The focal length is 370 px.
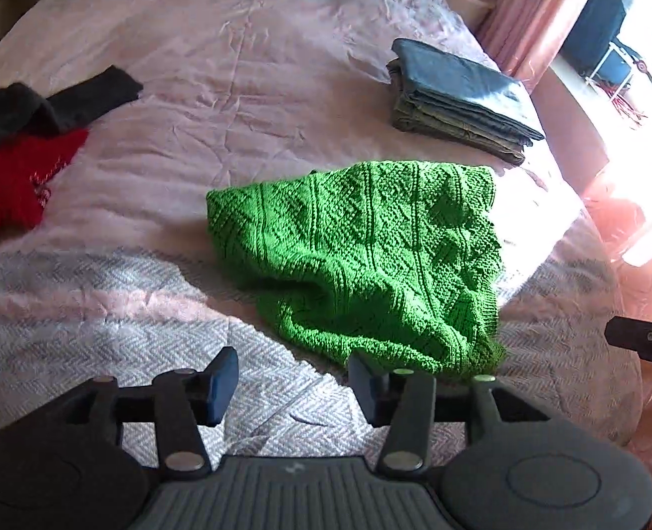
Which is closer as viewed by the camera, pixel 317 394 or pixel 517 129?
pixel 317 394

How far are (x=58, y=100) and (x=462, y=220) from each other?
29.14 inches

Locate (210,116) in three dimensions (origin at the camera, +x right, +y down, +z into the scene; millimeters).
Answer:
(-192, -254, 578)

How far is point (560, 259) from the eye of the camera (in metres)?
0.563

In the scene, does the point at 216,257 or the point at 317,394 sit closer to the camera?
the point at 317,394

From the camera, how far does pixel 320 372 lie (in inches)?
15.23

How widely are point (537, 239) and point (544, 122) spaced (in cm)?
122.6

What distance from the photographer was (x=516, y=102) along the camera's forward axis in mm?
670

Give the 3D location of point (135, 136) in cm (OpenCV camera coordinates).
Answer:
(-30.1, -20.8, 51.8)

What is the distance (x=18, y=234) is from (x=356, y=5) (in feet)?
3.427

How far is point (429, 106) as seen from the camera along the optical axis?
0.625 m

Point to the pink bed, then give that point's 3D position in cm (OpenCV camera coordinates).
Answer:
(225,46), at (-20.9, -47.7, 69.1)

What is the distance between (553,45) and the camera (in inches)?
47.06

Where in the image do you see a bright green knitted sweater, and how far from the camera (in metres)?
(365, 256), 0.483 metres

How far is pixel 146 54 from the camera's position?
0.631 metres

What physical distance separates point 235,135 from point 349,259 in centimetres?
28.6

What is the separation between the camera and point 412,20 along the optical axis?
0.939m

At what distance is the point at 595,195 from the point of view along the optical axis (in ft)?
3.471
